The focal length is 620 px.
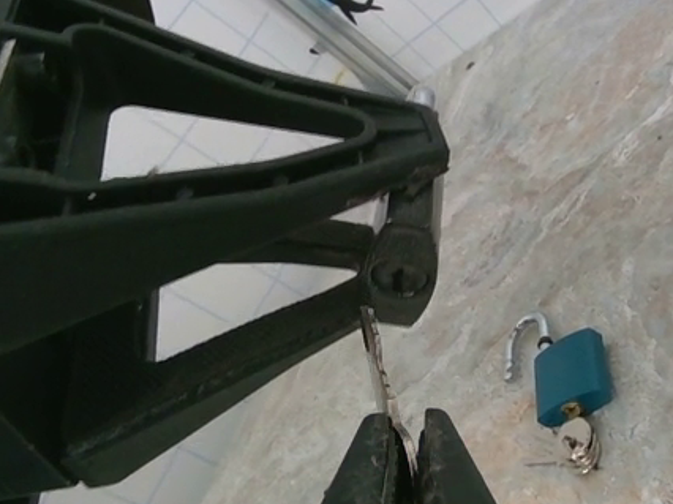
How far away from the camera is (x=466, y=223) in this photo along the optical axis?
0.47m

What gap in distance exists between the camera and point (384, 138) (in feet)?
0.36

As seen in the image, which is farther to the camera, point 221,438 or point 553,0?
point 221,438

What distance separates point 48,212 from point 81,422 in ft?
0.16

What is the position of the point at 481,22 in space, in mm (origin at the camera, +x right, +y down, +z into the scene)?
(172, -273, 710)

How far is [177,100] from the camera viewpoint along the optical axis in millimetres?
115

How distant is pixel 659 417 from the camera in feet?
0.78

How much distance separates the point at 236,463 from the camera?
23.26 inches

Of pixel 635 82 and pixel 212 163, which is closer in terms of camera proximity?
pixel 635 82

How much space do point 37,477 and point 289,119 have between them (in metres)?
0.08

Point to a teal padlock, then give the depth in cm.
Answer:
(572,376), 27.0 cm

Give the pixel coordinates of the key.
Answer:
(379, 372)

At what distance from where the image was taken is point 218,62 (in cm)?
11.4

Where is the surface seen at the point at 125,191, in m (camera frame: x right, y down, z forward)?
(-0.028, -0.008, 0.087)

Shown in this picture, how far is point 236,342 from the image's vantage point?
4.85 inches

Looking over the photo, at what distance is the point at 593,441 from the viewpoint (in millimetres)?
254

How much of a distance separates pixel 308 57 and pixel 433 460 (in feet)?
2.60

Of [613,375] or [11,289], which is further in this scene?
[613,375]

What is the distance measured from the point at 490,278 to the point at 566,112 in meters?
0.14
